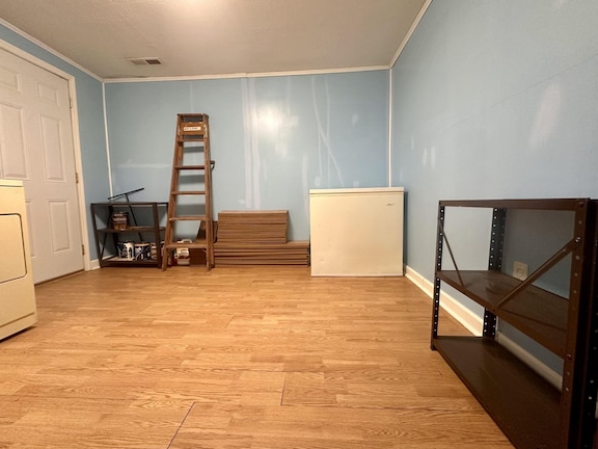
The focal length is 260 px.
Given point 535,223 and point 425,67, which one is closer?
point 535,223

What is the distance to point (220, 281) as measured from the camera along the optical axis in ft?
8.01

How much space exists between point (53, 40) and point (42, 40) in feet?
0.35

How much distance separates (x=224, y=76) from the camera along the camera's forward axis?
302 centimetres

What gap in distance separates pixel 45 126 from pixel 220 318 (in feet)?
8.54

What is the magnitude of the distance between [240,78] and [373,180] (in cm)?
196

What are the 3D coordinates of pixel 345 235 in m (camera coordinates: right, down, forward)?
(0.43, 0.10, 2.48)

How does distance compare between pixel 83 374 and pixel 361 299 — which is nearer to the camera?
pixel 83 374

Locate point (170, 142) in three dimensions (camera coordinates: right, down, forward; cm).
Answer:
(-157, -100, 314)

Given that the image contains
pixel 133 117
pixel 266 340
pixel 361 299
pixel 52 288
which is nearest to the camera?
pixel 266 340

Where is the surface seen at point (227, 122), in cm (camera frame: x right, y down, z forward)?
(-86, -123, 310)

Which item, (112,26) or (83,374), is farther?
(112,26)

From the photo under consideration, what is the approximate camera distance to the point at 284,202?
3179mm

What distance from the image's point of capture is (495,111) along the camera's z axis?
49.4 inches

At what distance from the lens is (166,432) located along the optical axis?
0.84 metres

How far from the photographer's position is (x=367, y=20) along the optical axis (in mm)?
2116

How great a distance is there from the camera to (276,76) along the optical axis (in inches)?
118

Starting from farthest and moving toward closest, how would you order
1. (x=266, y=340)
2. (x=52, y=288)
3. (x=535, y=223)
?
(x=52, y=288), (x=266, y=340), (x=535, y=223)

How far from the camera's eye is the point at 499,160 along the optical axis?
124 centimetres

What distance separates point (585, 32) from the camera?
2.73 ft

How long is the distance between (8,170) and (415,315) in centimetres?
338

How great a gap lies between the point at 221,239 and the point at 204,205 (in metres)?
0.56

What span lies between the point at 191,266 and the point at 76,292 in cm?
105
